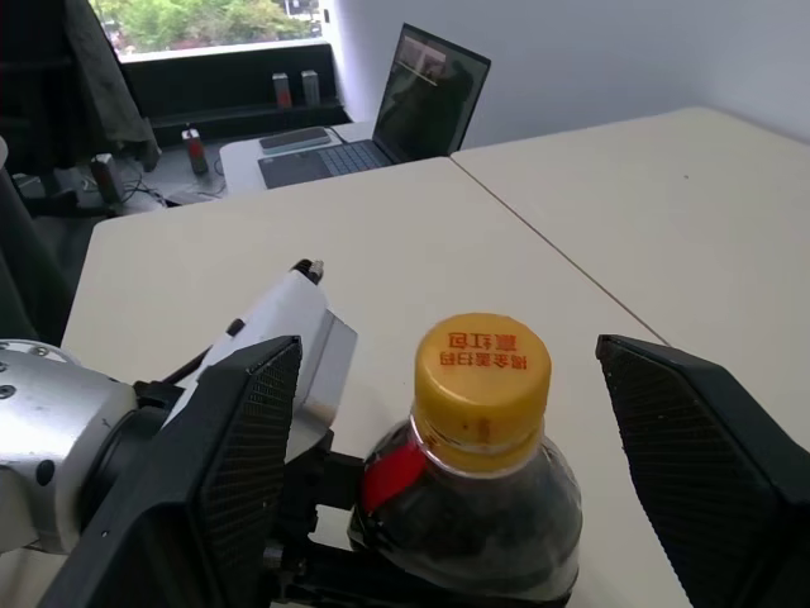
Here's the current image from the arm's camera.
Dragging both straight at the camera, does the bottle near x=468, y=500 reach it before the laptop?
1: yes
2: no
1

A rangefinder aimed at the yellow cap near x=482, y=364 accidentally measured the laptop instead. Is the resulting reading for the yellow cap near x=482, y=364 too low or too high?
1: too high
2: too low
1

